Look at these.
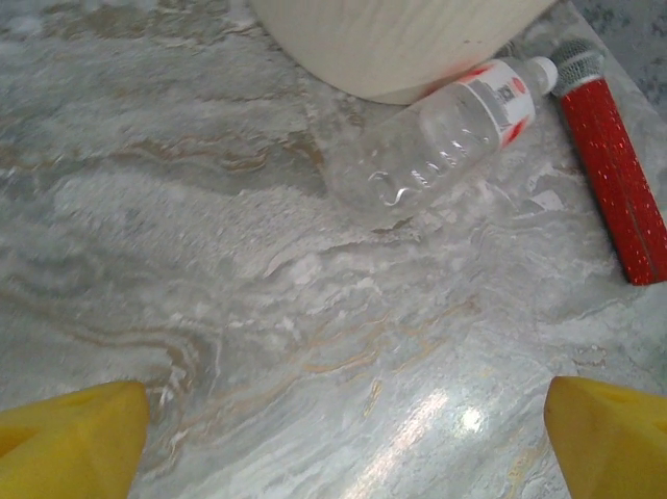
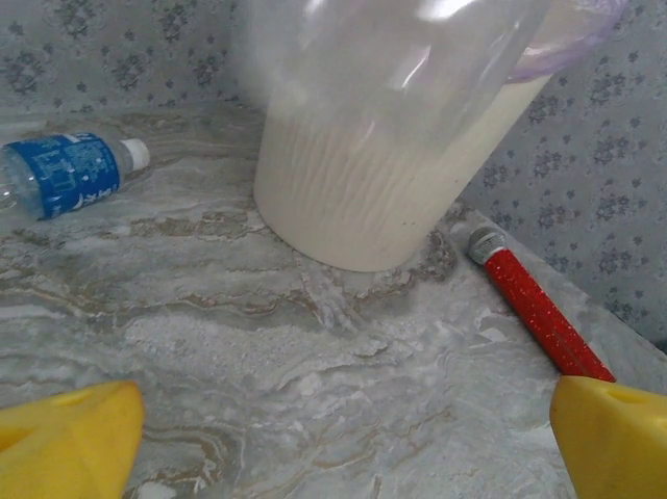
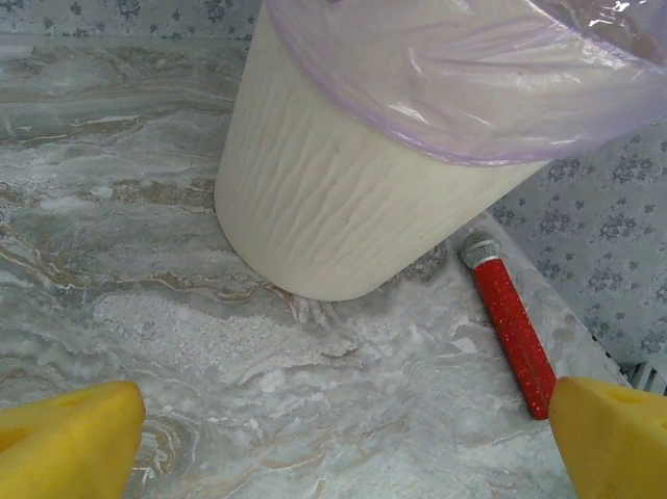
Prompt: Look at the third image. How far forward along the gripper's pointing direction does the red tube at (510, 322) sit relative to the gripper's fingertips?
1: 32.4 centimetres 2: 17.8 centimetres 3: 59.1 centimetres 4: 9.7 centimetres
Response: 1: 32.4 centimetres

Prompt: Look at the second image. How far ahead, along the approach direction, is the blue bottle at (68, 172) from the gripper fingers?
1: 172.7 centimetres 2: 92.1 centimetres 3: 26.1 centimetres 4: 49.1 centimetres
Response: 3: 26.1 centimetres

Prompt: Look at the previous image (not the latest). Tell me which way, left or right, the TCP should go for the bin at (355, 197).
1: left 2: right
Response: 2: right

